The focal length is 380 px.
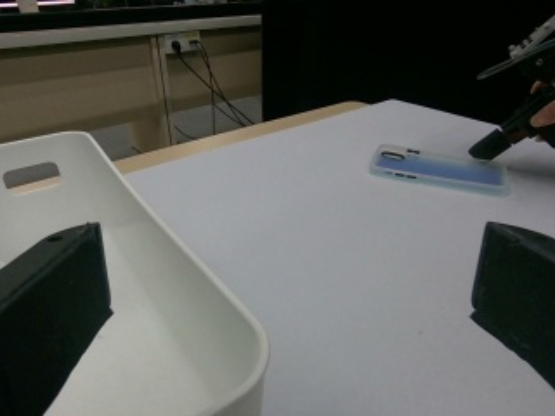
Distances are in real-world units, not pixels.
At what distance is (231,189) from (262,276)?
184 millimetres

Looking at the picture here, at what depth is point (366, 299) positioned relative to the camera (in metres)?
0.277

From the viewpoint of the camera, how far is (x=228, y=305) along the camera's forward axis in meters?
0.175

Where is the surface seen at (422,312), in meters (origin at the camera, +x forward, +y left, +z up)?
(0.256, -0.097, -0.070)

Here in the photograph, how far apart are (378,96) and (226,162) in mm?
816

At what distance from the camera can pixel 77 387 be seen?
9.93 inches

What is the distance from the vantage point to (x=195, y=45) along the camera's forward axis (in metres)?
1.360

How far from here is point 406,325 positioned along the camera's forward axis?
250mm

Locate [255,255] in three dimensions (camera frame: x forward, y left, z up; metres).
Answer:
(0.350, 0.021, -0.044)

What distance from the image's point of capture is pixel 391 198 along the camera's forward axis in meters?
0.383

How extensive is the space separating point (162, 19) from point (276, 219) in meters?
1.103

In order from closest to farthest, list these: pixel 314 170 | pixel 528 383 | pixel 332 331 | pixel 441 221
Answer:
pixel 528 383 → pixel 332 331 → pixel 441 221 → pixel 314 170

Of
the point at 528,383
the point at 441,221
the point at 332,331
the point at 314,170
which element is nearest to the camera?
the point at 528,383

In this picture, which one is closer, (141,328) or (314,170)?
(141,328)

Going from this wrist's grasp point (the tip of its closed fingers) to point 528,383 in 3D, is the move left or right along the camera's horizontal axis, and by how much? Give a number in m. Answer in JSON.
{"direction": "right", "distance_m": 0.127}

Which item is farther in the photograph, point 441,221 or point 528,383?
point 441,221

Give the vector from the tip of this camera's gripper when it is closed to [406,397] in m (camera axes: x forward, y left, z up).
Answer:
(0.095, -0.067, -0.097)

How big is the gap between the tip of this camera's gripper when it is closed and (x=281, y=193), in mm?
330

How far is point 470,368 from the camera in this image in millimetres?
216

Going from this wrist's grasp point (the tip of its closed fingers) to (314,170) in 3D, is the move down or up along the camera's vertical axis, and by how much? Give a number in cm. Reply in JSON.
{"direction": "up", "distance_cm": 5.4}

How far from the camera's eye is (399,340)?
0.791 feet

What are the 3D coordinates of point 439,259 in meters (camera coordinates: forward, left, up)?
(0.296, -0.125, -0.039)

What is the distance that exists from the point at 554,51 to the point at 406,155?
0.559 feet

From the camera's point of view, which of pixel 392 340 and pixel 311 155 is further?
pixel 311 155

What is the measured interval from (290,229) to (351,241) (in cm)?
6.4

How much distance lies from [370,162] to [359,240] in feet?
0.515

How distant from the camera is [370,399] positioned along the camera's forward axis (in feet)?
0.695
